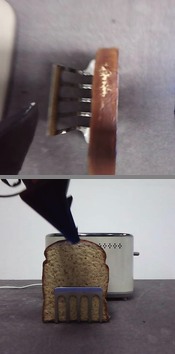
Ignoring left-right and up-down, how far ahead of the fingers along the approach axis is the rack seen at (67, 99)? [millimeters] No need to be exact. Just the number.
140

